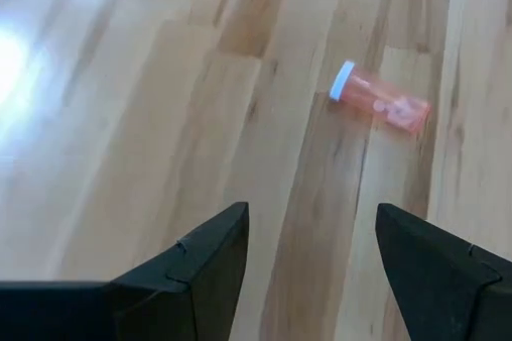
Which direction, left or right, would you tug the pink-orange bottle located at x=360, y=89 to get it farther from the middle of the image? right
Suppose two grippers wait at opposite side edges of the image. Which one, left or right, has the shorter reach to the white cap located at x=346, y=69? right
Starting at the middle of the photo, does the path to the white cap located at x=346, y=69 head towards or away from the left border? away from
